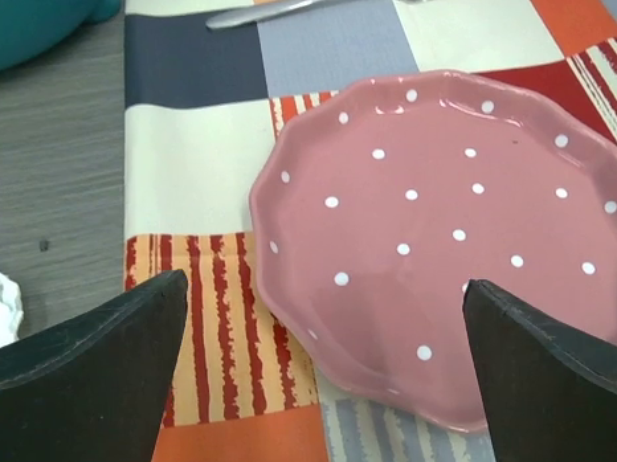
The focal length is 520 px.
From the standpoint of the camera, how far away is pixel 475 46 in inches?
13.29

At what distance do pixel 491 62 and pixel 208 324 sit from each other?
0.243 meters

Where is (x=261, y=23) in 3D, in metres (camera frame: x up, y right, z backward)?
(0.141, -0.032, -0.353)

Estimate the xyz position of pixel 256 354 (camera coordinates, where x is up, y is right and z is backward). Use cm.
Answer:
(-5.4, -2.3, -22.9)

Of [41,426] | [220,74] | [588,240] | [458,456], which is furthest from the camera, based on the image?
[220,74]

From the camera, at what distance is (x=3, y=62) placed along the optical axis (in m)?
0.307

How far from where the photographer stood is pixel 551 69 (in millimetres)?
325

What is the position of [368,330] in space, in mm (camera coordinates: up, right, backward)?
(-44, 27, -229)

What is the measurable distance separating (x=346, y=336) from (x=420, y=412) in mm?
45

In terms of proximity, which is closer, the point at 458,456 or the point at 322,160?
the point at 458,456

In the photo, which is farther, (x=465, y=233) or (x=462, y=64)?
(x=462, y=64)

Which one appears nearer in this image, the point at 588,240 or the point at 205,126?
the point at 588,240

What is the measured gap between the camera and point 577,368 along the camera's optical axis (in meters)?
0.081

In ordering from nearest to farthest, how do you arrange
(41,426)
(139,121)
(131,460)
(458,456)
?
(41,426) < (131,460) < (458,456) < (139,121)

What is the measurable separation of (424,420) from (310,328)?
0.061 m

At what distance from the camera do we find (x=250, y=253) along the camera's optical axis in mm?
258

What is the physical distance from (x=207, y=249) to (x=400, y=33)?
20.1 centimetres

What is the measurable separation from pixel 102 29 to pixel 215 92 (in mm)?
102

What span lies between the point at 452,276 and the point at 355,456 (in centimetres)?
9.2

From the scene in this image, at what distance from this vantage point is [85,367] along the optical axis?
93mm

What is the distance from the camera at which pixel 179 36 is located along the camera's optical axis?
34.6 centimetres

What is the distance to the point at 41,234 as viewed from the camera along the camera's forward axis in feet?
0.884

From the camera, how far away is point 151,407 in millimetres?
126
